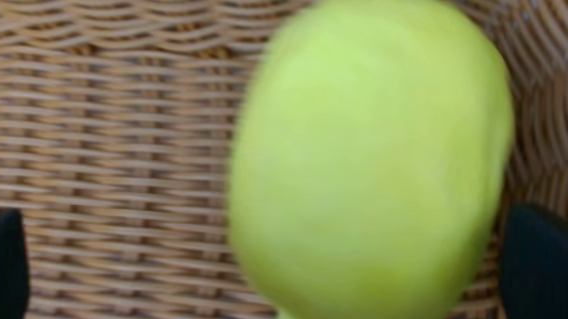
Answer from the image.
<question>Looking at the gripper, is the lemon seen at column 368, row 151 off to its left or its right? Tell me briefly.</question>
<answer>Right.</answer>
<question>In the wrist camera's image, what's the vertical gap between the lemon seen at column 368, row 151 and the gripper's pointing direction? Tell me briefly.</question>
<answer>Looks like 0.017 m up.</answer>
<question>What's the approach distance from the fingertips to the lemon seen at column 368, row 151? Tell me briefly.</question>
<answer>0.005 m.</answer>
